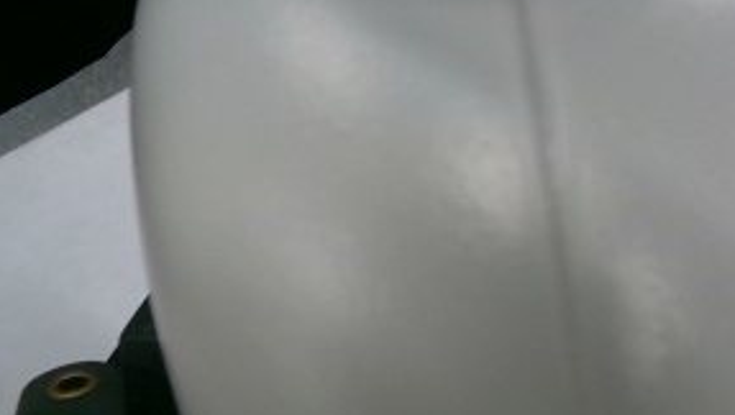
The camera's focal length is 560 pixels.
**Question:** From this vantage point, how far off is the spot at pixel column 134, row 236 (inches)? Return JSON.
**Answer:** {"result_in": 13.1}

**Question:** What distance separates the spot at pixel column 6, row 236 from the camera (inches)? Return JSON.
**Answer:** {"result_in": 12.7}

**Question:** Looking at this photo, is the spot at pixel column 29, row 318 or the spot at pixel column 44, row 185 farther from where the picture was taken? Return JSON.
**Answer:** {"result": "spot at pixel column 44, row 185"}

